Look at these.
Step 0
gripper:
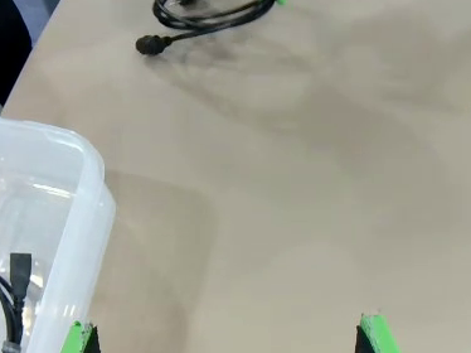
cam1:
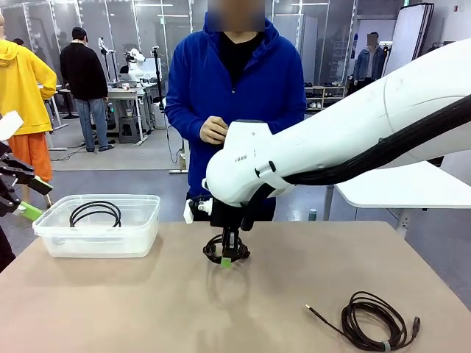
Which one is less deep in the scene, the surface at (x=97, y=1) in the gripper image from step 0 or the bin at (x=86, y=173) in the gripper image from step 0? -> bin at (x=86, y=173) in the gripper image from step 0
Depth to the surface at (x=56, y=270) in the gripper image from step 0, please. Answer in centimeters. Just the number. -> 33.4
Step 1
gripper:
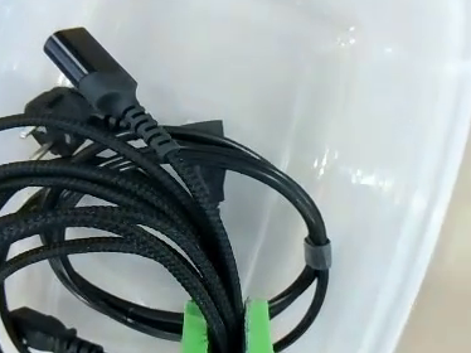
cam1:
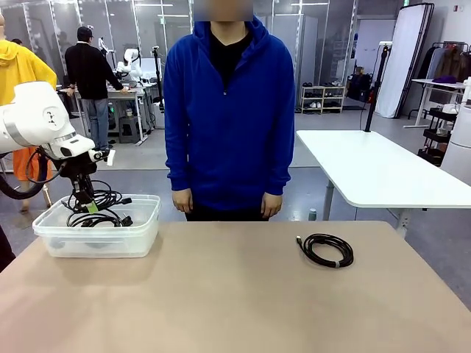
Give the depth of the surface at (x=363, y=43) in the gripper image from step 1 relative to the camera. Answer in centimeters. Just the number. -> 26.0
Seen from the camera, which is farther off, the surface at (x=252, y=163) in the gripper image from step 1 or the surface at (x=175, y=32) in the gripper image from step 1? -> surface at (x=175, y=32) in the gripper image from step 1
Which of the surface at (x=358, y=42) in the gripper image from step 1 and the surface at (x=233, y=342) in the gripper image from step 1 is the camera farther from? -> surface at (x=358, y=42) in the gripper image from step 1
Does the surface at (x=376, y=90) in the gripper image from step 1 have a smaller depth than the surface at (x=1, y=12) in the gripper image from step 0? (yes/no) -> Yes.
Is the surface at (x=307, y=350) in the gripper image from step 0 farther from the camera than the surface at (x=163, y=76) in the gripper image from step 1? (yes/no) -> Yes.
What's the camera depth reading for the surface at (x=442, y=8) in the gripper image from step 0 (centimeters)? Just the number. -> 54.0
